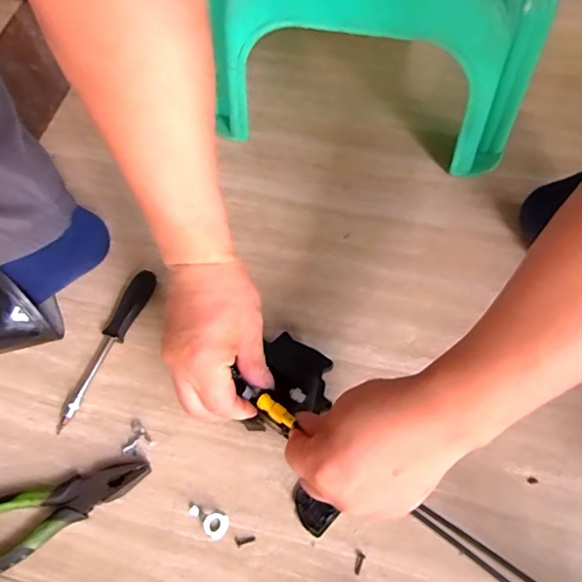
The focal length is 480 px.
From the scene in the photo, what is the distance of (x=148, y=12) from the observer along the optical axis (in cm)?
24.9

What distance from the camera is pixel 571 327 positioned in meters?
0.246

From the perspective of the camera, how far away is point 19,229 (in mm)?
406

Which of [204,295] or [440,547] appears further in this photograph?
[440,547]

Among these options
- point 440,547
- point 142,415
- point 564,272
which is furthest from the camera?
point 142,415

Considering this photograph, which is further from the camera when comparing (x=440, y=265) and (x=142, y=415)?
(x=440, y=265)

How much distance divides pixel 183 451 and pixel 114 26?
339mm

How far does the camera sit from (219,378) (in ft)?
1.079

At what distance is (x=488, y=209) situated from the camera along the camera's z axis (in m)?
0.533

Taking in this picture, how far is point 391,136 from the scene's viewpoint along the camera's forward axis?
0.588m

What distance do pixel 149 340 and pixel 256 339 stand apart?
0.169 metres

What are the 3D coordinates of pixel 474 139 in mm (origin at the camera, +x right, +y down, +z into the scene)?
(197, -162, 510)

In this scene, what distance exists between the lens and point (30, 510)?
413 mm

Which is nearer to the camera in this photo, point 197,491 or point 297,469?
point 297,469

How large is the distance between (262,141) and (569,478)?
0.476 metres

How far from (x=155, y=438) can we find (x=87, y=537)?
0.093 m

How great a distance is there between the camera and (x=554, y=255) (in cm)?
26.4

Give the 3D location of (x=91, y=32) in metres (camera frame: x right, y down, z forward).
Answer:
(-0.103, -0.135, 0.247)

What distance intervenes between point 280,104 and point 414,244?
26.6 centimetres

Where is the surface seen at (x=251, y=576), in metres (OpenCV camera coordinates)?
(-0.033, 0.234, 0.390)

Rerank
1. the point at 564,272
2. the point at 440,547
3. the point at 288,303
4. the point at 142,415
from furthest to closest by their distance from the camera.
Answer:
the point at 288,303 > the point at 142,415 > the point at 440,547 > the point at 564,272

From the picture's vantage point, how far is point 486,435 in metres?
0.280

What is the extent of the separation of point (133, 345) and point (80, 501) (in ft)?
0.477
